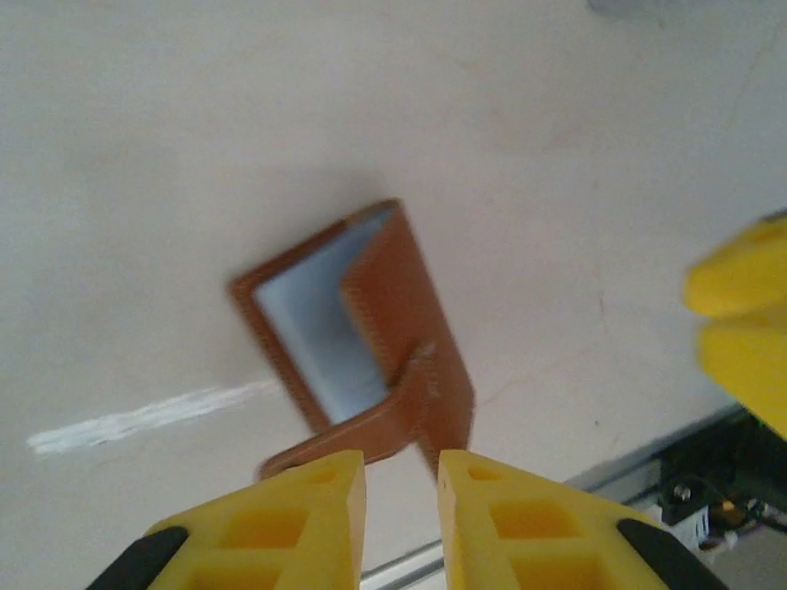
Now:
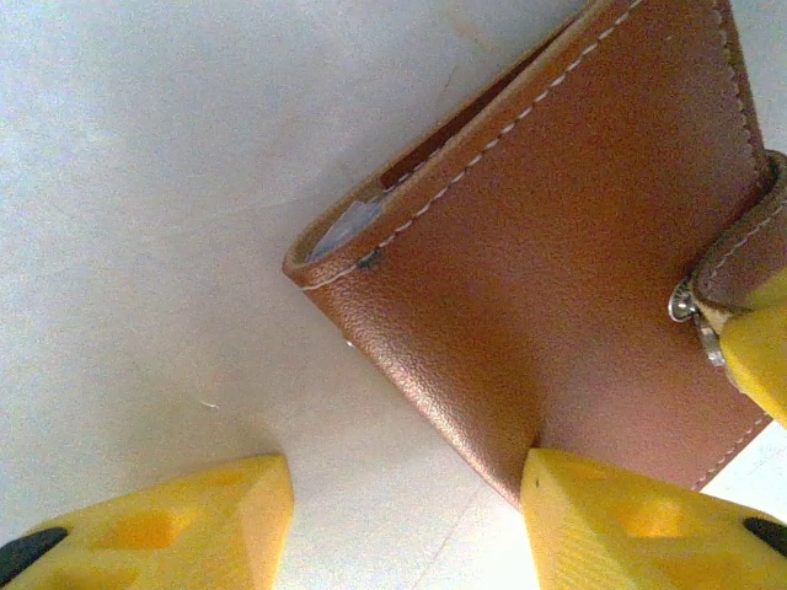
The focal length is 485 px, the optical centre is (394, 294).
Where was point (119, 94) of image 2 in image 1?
[408, 94]
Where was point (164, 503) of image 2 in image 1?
moved
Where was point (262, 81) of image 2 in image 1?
[441, 105]
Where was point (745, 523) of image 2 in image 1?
on the gripper
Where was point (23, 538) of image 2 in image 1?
on the gripper
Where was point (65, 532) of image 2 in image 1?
on the gripper
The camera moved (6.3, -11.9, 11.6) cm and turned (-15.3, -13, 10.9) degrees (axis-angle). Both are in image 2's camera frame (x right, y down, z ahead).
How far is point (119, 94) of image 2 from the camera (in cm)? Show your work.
In image 1: (408, 94)
Lens distortion: small
With the camera's turn undone = (408, 94) rotated by (15.3, 13, -10.9) degrees = (472, -99)
Parallax in x = 472 - 119 = 353 px
Pixels from centre = 472 - 394 = 78 px
Depth = (focal length * move right - pixels from centre * move ahead) / parallax = (485 * 6.3 - 78 * 11.6) / 353 = (3055.5 - 904.8) / 353 = 2150.7 / 353 = 6.1 cm
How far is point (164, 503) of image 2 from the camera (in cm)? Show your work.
In image 1: it moved, so can't triangulate
Depth by eye: about 7.1 cm
